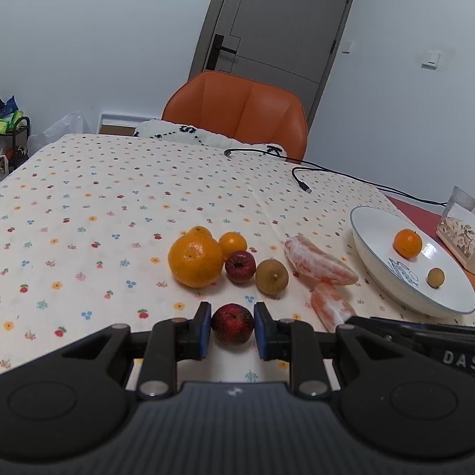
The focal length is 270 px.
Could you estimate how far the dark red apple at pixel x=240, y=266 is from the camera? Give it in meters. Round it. ~0.21 m
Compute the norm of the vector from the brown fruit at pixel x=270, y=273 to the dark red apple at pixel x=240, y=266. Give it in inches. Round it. ~1 in
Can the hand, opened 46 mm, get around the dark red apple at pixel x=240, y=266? yes
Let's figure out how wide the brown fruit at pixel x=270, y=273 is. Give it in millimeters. ~25 mm
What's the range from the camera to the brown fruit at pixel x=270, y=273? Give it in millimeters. ~201 mm
